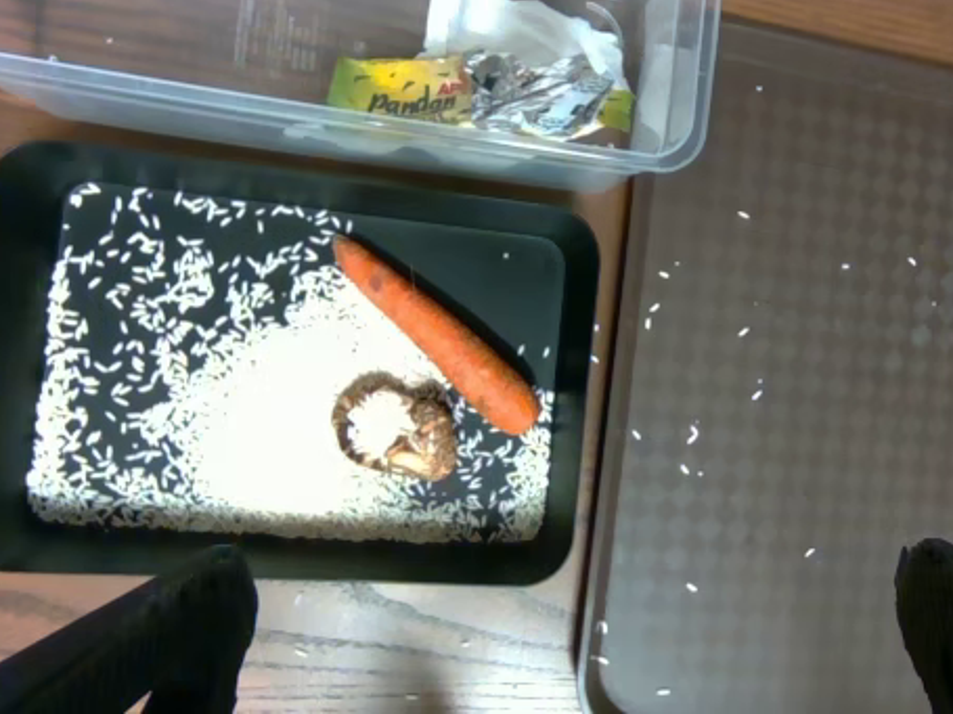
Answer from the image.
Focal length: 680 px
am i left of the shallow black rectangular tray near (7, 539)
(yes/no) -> No.
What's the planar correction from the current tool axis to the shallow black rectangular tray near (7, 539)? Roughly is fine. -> 27 centimeters left / 15 centimeters down.
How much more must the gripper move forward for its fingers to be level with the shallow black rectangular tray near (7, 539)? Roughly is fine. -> Around 17 centimeters.
